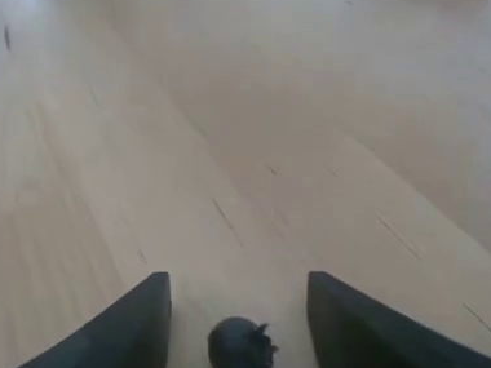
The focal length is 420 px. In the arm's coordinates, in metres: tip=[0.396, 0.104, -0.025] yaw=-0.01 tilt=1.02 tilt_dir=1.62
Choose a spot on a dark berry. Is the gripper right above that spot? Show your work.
Dark berry: pixel (240, 350)
Spot straight below the gripper: (249, 295)
Error right in the picture ≈ -0.003 m
Error up in the picture ≈ -0.017 m
Picture right, in the arm's axes = (cos(yaw), sin(yaw)) = (cos(-0.01), sin(-0.01)) = (1.000, -0.010)
Picture up, in the arm's axes = (-sin(yaw), cos(yaw)) = (0.010, 1.000)
Move = error right × picture right + error up × picture up = -0.003 × (1.000, -0.010) + (-0.017) × (0.010, 1.000) = (-0.003, -0.017) m
Goal = tip + move = (0.396, 0.104) + (-0.003, -0.017) = (0.393, 0.087) m
Distance to move = √((-0.003)² + (-0.017)²) = 0.017 m
Lined up (within 0.02 m)? 0.017 < 0.02, so yes
